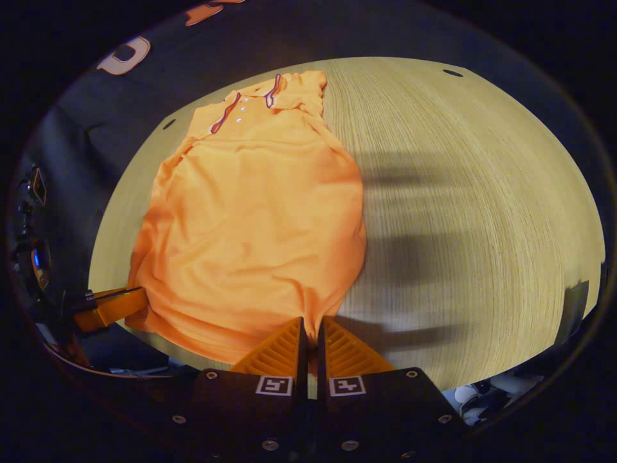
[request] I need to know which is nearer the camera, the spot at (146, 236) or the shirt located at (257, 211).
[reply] The shirt located at (257, 211) is in front.
